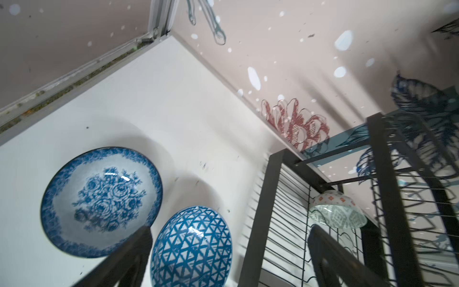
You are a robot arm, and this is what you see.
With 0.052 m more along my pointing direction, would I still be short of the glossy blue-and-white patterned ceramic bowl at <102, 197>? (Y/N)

Y.

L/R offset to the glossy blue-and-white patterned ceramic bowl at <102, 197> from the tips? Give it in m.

Left 0.177 m.

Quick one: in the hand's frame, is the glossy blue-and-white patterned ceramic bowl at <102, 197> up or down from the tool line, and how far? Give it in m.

Down 0.084 m.

